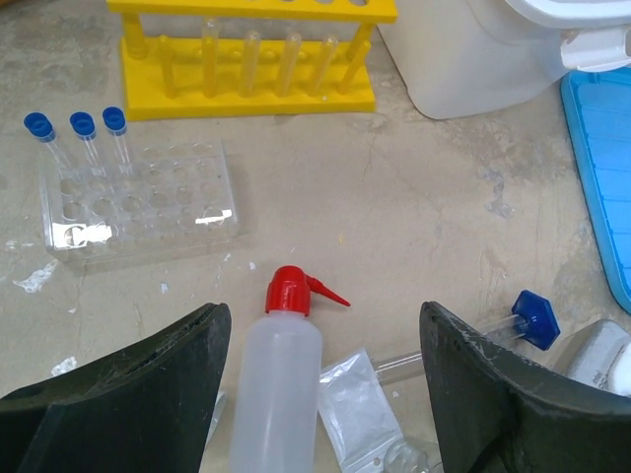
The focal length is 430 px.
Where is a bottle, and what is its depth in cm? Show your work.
Pixel: (273, 431)
Edge pixels: (241, 364), (317, 381)
Size in pixels = sqrt((317 - 241)^2 + (381 - 364)^2) = 78 px
True size ≈ 5.5 cm
Depth = focal length * true size / size in pixels = 430 * 5.5 / 78 = 30.3 cm
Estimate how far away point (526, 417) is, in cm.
6.4
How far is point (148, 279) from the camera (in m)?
0.331
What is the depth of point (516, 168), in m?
0.482
